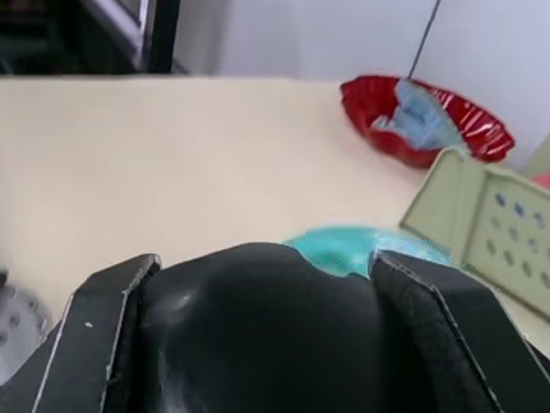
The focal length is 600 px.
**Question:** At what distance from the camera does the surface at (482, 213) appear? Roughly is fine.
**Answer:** Approximately 22 inches.

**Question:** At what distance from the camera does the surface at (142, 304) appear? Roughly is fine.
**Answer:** Approximately 3 inches.

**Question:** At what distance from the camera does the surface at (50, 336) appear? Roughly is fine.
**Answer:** Approximately 3 inches.

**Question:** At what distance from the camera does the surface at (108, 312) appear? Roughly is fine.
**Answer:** Approximately 3 inches.

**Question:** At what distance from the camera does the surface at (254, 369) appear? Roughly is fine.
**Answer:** Approximately 3 inches.

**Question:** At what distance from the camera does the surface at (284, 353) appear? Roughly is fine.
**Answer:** Approximately 3 inches.

